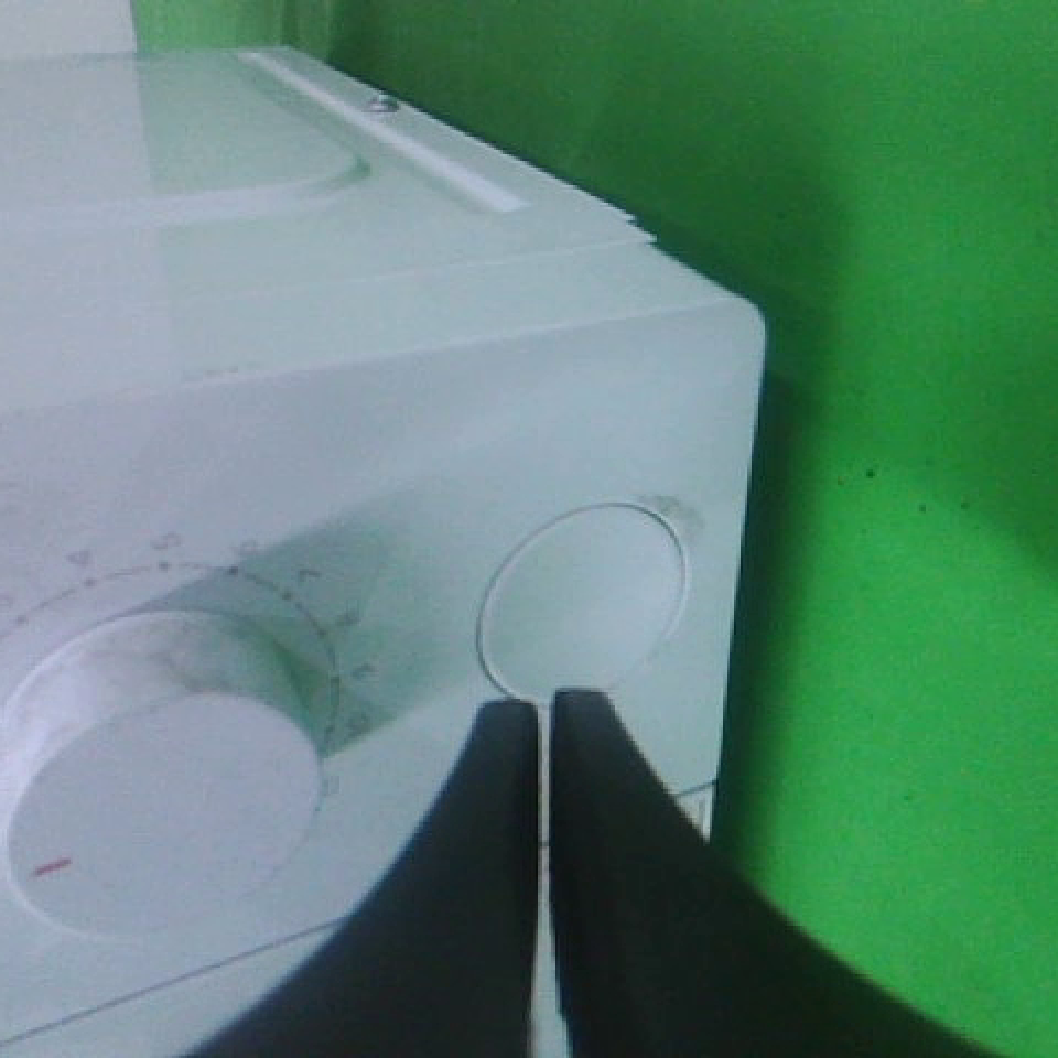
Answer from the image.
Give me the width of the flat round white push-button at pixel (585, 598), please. roughly 1.3 inches
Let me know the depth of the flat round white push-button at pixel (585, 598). roughly 6.1 inches
